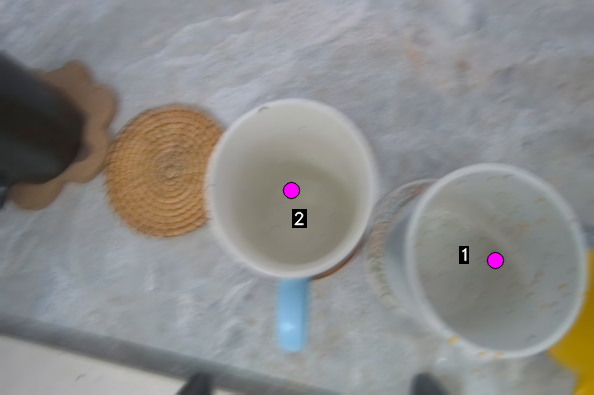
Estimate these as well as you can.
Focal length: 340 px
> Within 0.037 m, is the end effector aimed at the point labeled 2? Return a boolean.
true
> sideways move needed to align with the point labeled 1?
0.136 m right
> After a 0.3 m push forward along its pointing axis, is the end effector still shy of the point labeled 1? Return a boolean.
false
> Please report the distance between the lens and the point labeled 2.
0.260 m
